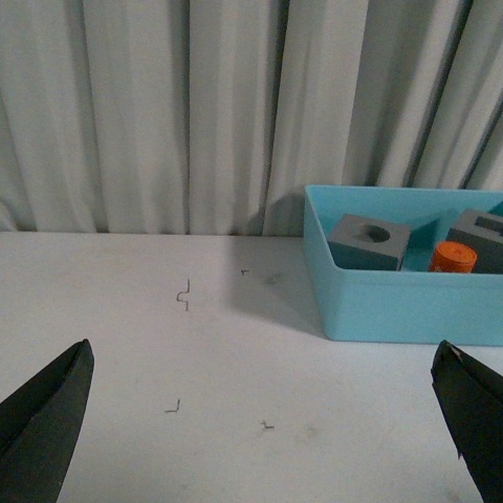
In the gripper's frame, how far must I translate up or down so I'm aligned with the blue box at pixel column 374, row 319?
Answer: Down by 218mm
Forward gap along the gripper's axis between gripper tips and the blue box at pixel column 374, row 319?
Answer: Approximately 286mm
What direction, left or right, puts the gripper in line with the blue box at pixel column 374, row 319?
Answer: Right
